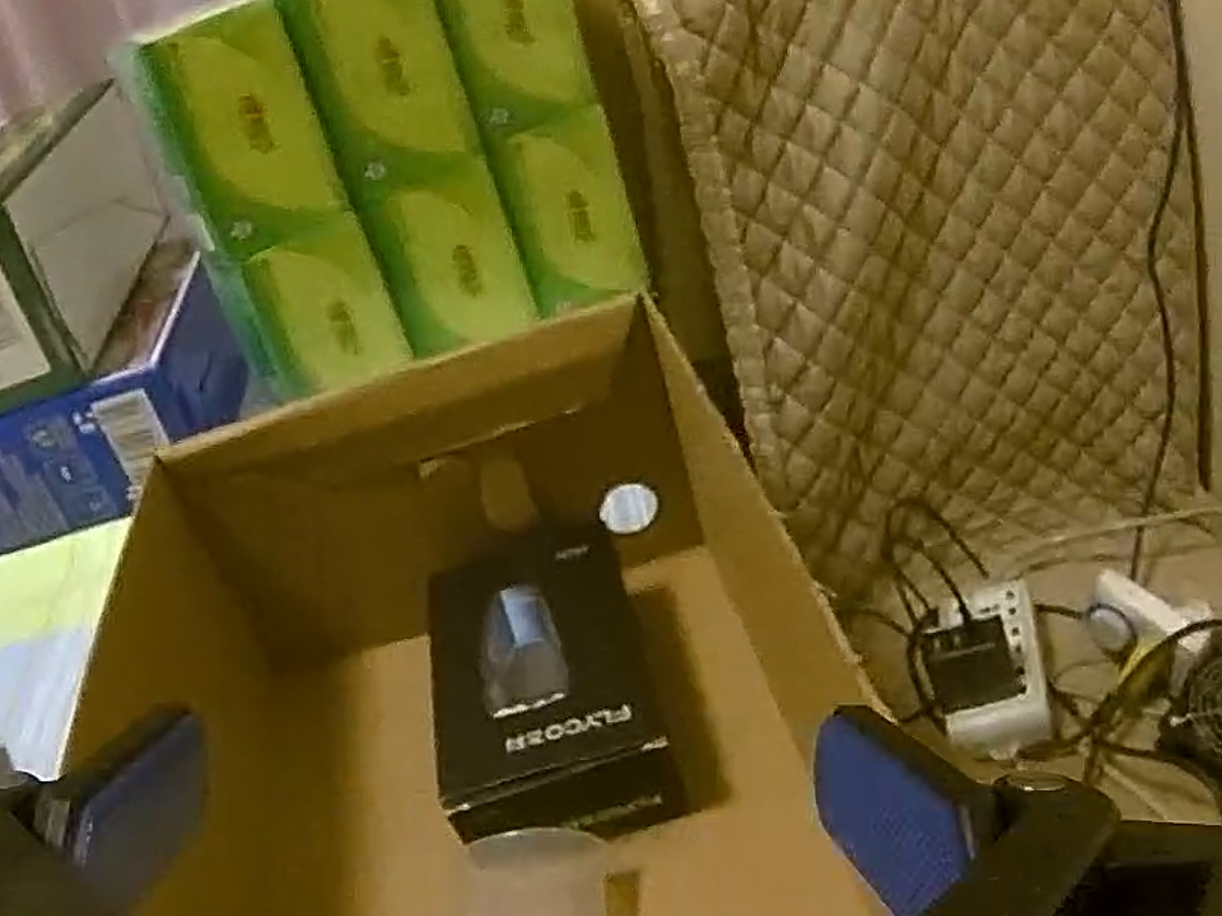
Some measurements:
Is the width of the black product box at pixel (545, 718) above 4 centimeters? (Y/N)
Y.
Which of the brown cardboard box at pixel (285, 541) and the black product box at pixel (545, 718) is at the front, depth-wise?
The black product box.
